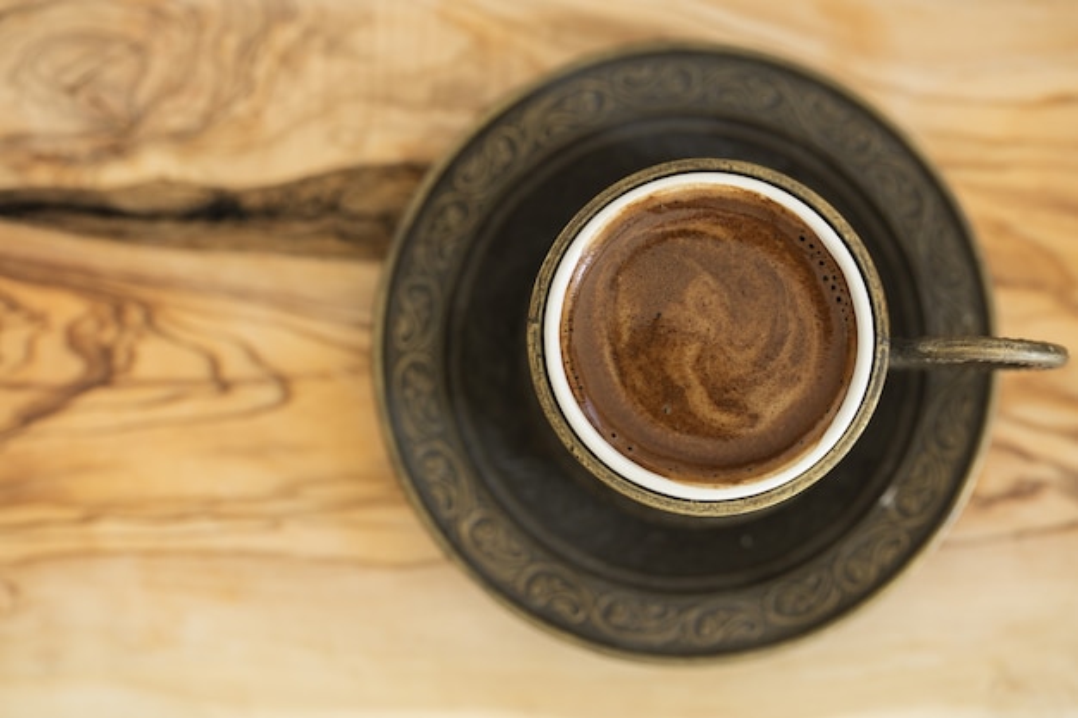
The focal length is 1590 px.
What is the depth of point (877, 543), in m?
0.301
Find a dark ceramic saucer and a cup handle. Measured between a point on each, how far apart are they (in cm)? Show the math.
Dark ceramic saucer: pixel (508, 434), depth ≈ 30.3 cm
Cup handle: pixel (975, 353), depth ≈ 25.9 cm
Gap in the image plane ≈ 7.8 cm
Depth gap = 30.3 − 25.9 = 4.4 cm
Straight-line distance = √(gap in the image plane² + depth gap²) = √(7.8² + 4.4²) = 9.0 cm
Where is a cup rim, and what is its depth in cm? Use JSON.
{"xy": [631, 469], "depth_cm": 27.1}
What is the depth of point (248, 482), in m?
0.320
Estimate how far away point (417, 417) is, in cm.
29.9
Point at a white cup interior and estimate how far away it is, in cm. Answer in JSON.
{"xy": [619, 457], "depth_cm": 27.1}
